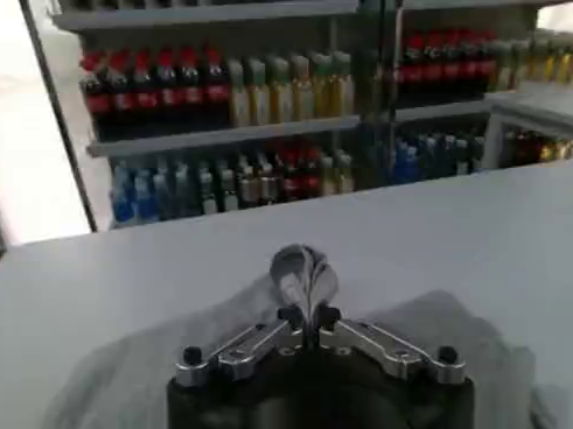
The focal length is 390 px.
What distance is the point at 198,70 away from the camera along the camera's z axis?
1204 mm

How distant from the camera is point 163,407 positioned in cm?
27.8

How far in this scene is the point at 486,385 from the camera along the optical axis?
11.00 inches

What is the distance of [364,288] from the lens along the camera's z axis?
389mm

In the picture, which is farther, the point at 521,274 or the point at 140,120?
the point at 140,120

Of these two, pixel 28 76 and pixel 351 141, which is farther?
pixel 28 76

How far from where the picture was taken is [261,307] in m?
0.372

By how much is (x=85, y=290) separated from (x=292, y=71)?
105.5 cm

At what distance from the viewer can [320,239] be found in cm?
48.1

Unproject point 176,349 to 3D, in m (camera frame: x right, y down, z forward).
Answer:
(-0.094, 0.116, 0.328)

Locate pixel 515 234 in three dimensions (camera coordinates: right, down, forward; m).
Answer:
(0.279, 0.025, 0.467)

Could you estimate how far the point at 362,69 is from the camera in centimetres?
127.5

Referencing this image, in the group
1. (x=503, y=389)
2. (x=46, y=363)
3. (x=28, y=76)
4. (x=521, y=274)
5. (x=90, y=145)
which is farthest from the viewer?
(x=28, y=76)

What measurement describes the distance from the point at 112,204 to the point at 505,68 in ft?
4.855

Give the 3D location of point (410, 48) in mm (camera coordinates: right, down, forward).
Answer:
(425, -572, 1328)

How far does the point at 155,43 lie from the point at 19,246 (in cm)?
113.5

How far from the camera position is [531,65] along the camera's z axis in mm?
1437

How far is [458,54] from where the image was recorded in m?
1.359

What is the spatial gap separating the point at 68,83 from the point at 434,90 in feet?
4.469

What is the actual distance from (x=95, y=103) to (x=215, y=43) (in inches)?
21.25

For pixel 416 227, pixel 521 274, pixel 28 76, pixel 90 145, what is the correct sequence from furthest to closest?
pixel 28 76, pixel 90 145, pixel 416 227, pixel 521 274

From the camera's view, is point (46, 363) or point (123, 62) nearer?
point (46, 363)

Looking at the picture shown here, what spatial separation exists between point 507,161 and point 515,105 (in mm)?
488
